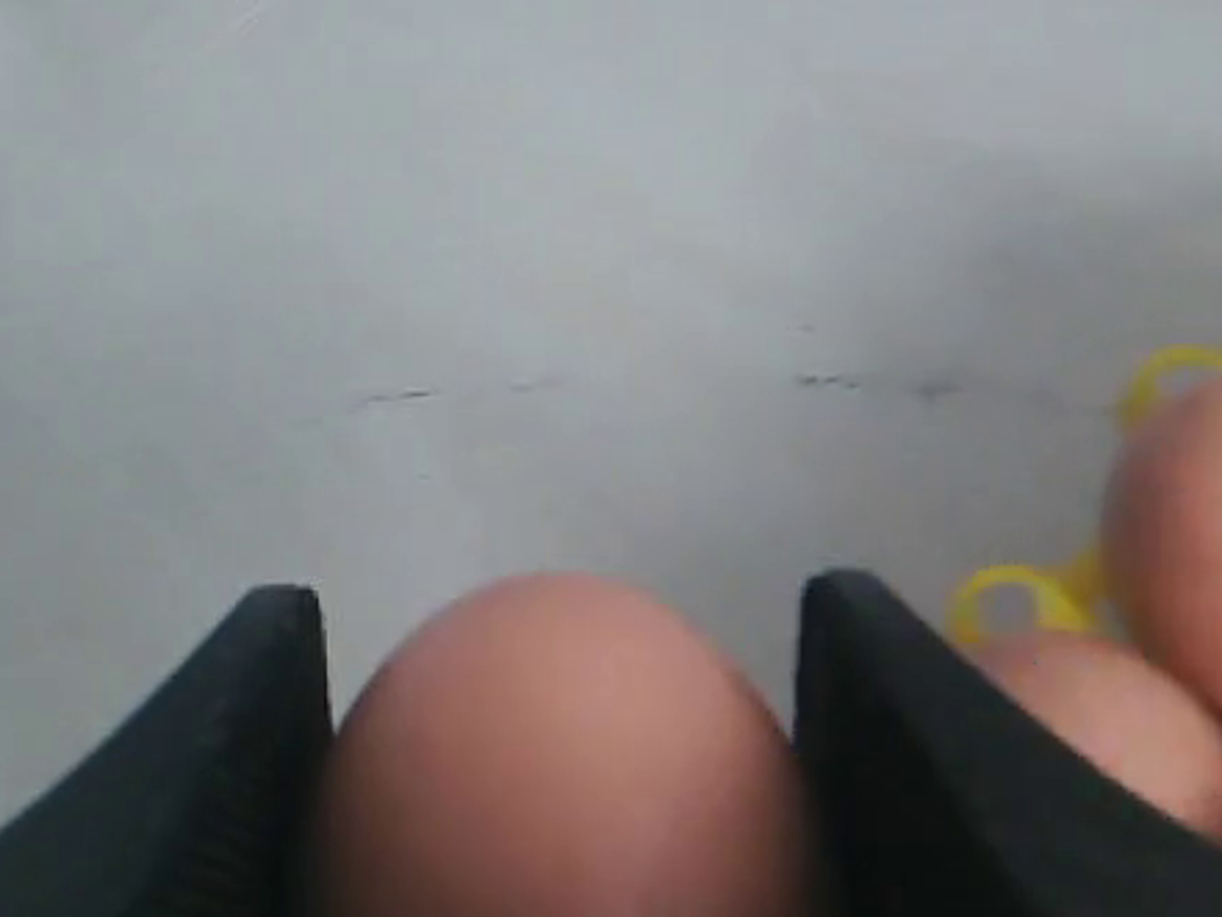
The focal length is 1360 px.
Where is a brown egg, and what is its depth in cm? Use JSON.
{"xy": [566, 832], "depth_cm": 8.8}
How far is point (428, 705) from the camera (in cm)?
9.7
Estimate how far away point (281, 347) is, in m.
0.41
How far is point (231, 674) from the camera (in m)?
0.10
